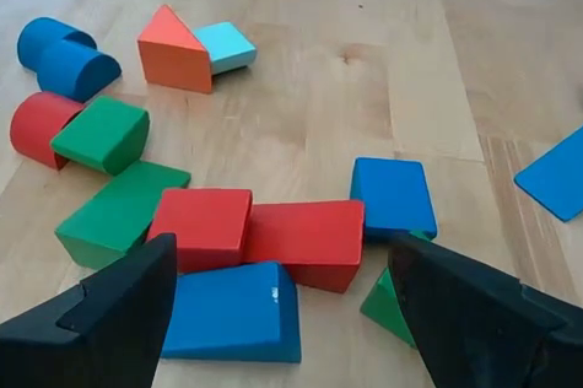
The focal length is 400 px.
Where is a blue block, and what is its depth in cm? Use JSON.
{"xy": [233, 323], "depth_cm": 13.3}
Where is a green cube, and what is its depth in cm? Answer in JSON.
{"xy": [106, 227], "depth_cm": 15.2}
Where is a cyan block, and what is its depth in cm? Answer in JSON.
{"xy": [231, 48], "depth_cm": 23.1}
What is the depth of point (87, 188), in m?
0.190
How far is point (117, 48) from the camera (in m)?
0.260
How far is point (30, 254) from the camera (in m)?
0.168
